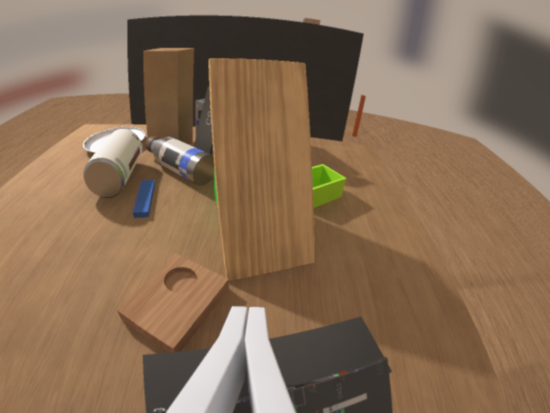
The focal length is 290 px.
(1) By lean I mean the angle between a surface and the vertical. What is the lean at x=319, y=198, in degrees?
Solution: 0
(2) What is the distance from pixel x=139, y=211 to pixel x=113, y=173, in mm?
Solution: 69
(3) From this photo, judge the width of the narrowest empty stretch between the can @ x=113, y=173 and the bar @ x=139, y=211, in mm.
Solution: 21
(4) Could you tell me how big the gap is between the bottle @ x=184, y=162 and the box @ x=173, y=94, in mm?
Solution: 19
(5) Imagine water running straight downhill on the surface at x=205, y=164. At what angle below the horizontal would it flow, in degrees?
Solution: 90
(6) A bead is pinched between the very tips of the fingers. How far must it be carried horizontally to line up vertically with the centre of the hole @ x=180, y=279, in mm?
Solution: 126
